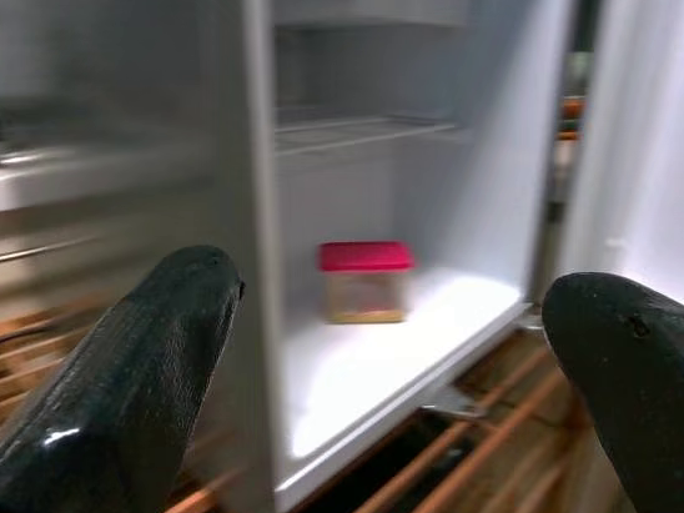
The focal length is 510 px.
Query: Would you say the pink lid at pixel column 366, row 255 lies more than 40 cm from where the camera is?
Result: yes
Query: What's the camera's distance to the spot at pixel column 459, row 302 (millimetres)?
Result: 517 mm
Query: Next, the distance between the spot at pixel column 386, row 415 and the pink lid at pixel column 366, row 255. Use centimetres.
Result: 15.4 cm
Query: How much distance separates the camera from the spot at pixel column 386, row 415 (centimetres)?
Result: 38.1 cm
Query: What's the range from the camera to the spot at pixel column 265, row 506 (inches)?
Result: 12.6 in
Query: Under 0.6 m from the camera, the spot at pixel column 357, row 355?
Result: yes
